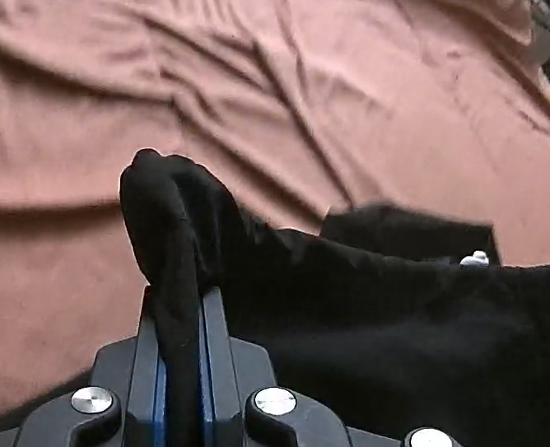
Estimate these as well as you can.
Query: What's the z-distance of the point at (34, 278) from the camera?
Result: The point at (34, 278) sits about 8.0 inches away.
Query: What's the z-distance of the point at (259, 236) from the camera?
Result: The point at (259, 236) sits about 5.6 inches away.
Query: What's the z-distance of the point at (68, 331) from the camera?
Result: The point at (68, 331) sits about 7.9 inches away.
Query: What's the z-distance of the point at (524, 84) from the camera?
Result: The point at (524, 84) sits about 29.7 inches away.
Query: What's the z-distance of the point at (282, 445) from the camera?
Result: The point at (282, 445) sits about 3.0 inches away.
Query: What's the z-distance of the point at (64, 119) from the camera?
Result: The point at (64, 119) sits about 10.1 inches away.
